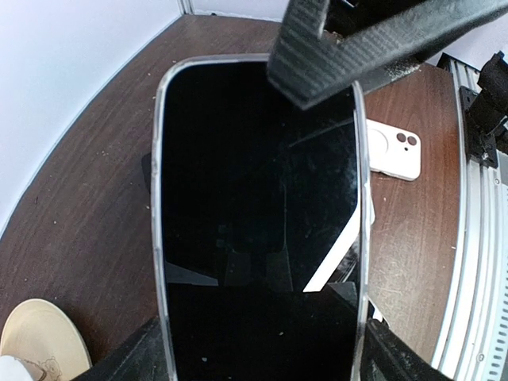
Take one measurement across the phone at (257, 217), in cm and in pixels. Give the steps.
Real size: about 7.7 cm
Edge pixels: (152, 217), (370, 217)
Size in the image = 370 - 152 = 218 px
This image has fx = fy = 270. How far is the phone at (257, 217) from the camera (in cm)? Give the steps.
Depth = focal length * real size / size in the image = 270 * 7.7 / 218 = 9.5 cm
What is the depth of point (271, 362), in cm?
8.7
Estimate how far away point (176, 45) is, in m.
0.522
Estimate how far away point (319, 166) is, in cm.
9.0
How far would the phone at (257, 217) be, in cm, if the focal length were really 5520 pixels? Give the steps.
Depth = focal length * real size / size in the image = 5520 * 7.7 / 218 = 195.0 cm
